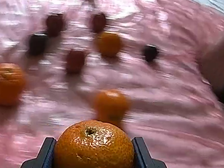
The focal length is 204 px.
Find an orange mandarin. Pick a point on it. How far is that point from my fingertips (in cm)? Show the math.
Where the fingertips would meet: pixel (91, 143), depth ≈ 13.1 cm
Orange mandarin: pixel (93, 159), depth ≈ 9.2 cm
Forward = object depth - fingertip depth = 9.2 - 13.1 = -3.9 cm
Right of the fingertips ≈ 0.1 cm
Down from the fingertips ≈ -0.2 cm
Total distance = √(forward² + right² + down²) = √((-3.9)² + 0.1² + (-0.2)²) = 3.9 cm
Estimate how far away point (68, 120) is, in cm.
20.4
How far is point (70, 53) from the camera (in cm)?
24.1
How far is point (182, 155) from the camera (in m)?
0.199
